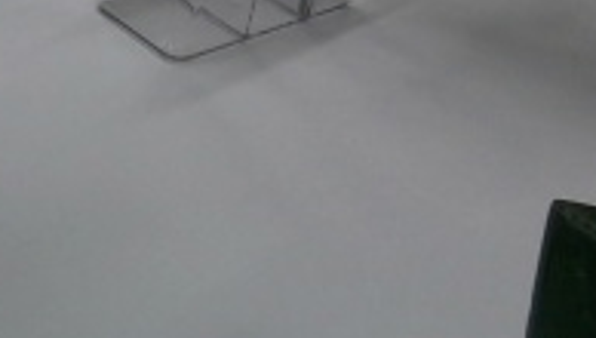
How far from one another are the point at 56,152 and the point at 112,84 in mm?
48

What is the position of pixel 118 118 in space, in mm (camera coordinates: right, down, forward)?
(-66, -19, 238)

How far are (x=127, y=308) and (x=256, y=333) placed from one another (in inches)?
1.41

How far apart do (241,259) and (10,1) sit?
170mm

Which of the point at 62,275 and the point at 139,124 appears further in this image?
the point at 139,124

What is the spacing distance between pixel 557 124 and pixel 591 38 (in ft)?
0.355

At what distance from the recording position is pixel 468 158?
27.7 centimetres

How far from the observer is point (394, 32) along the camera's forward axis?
350 millimetres

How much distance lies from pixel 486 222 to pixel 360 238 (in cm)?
5.1

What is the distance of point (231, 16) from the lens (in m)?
0.286

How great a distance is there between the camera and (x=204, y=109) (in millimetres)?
257

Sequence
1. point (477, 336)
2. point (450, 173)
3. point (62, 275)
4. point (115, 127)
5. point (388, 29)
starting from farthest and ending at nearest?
point (388, 29) → point (450, 173) → point (115, 127) → point (477, 336) → point (62, 275)

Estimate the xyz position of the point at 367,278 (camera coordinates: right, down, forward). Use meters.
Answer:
(0.020, 0.033, 0.211)

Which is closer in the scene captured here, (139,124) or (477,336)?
(477,336)

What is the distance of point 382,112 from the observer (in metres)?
0.288

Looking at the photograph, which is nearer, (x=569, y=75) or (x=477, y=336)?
(x=477, y=336)

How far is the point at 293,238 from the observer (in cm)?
21.5

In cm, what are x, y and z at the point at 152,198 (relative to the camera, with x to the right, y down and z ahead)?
(-4.7, 0.9, 21.1)

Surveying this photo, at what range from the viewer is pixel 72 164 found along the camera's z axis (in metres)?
0.213

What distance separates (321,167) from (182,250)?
70 millimetres

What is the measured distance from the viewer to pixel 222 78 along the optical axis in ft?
0.908

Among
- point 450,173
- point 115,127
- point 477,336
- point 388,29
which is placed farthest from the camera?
point 388,29

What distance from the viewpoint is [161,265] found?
0.190m
